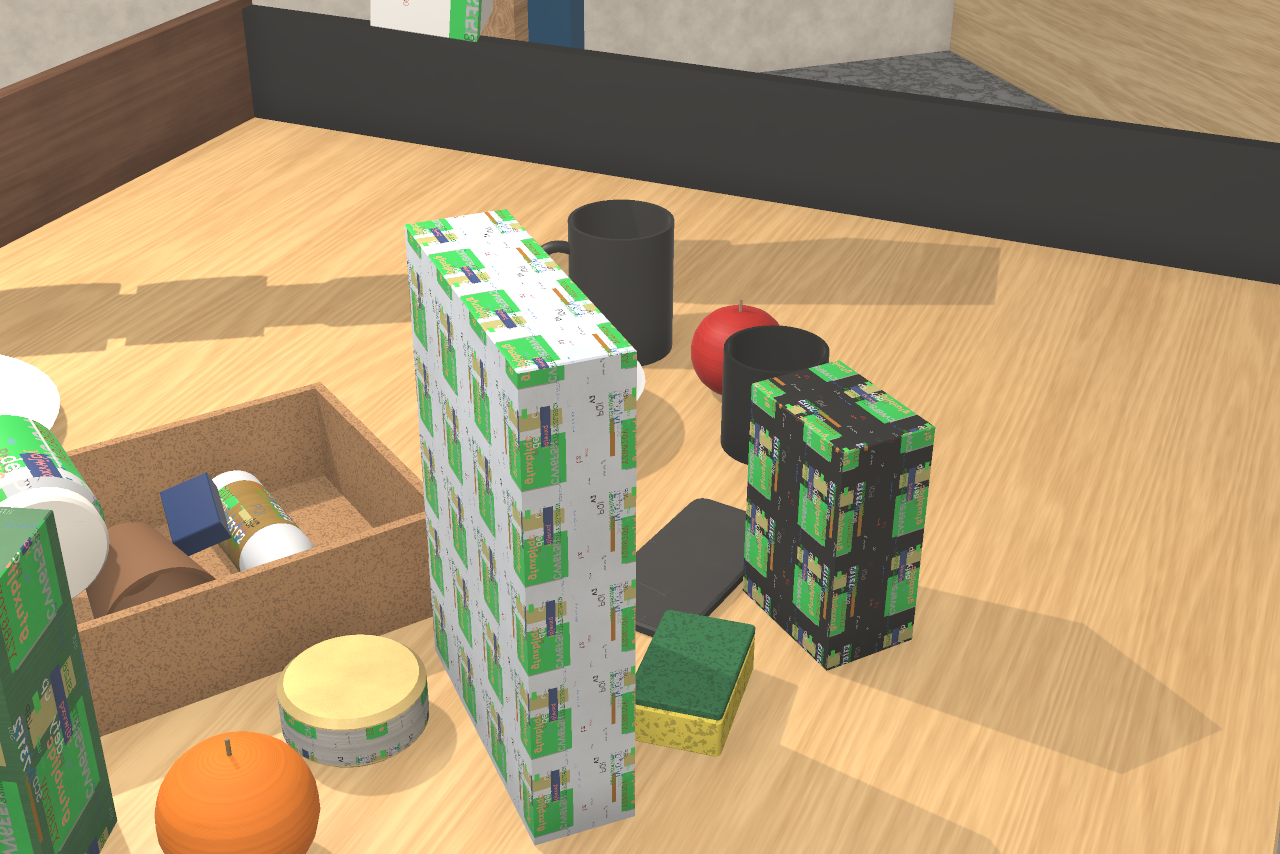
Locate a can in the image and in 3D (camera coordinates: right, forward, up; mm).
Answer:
(353, 700), at (-161, 910, -153)

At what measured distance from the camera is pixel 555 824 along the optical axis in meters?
0.86

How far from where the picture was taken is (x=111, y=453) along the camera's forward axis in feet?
3.54

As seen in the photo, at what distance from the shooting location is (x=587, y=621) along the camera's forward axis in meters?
0.80

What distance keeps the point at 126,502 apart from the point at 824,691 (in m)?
0.49

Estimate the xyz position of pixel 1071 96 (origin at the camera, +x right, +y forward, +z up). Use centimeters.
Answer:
(118.1, 443.9, 90.4)

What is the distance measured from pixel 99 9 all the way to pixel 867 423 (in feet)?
11.76

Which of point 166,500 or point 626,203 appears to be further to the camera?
point 626,203

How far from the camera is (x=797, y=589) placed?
1.00 meters

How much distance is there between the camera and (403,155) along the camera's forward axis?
1762 mm

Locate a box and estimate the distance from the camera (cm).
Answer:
[835,511], 93.6 cm

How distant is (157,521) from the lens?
3.672ft

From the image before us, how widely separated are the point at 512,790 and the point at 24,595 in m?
0.28

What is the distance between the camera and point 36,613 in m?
0.77

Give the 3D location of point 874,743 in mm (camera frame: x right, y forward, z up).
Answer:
(135, 933, -182)

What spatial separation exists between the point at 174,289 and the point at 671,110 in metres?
0.53

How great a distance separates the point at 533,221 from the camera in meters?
1.60

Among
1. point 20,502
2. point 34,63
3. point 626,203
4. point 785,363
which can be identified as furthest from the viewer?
point 34,63

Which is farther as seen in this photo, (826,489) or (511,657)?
(826,489)
